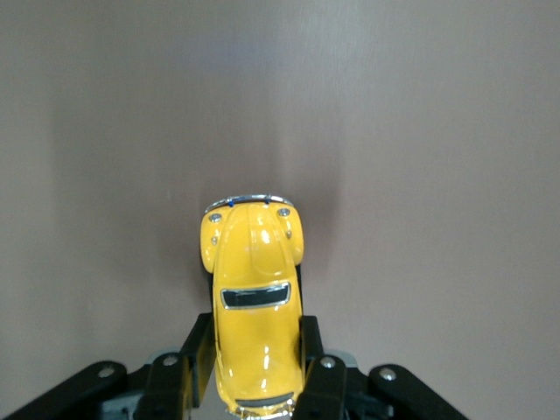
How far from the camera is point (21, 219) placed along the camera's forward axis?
0.512 ft

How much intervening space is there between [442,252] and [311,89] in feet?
0.338

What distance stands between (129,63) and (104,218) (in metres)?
0.072

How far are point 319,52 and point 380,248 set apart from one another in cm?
9.7

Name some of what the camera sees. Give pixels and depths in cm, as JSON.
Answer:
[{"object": "car", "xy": [254, 297], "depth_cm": 13.9}]

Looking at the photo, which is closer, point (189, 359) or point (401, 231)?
point (189, 359)

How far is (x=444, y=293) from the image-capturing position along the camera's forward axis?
17.2cm

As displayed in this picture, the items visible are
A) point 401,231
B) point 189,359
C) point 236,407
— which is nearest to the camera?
point 189,359

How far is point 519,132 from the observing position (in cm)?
16.5

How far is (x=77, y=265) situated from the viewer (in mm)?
160

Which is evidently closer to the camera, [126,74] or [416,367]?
[126,74]

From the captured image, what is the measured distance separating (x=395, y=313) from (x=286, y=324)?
0.207 ft

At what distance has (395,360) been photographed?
0.573 feet

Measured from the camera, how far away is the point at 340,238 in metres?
0.166

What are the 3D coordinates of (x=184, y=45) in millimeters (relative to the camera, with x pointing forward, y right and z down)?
(152, -44, -75)

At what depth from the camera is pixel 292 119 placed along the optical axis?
15.8 centimetres

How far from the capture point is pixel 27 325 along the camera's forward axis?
0.530 feet

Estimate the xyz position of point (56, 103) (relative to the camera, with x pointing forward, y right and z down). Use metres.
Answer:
(0.151, -0.102, -0.049)
